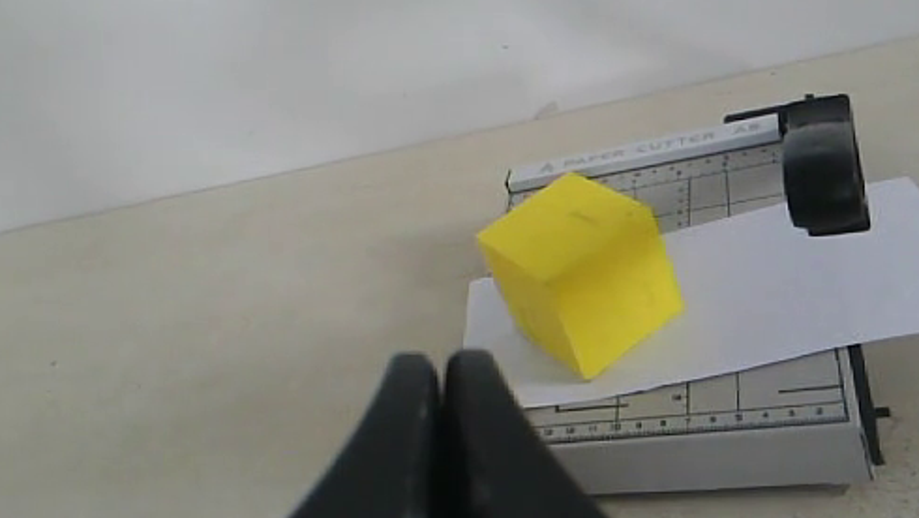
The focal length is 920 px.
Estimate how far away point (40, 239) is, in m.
0.943
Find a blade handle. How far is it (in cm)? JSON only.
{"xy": [824, 162], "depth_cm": 23.3}
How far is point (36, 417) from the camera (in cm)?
65.4
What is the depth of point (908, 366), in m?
0.402
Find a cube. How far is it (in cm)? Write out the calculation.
Position in the image: (584, 273)
Edges: (536, 194), (635, 345)
Apparent size = √((635 − 536)² + (345 − 194)²) = 181 px
Physical size ≈ 8.3 cm
Depth = focal length × physical size ÷ apparent size = 920 × 8.3 ÷ 181 = 42.2 cm
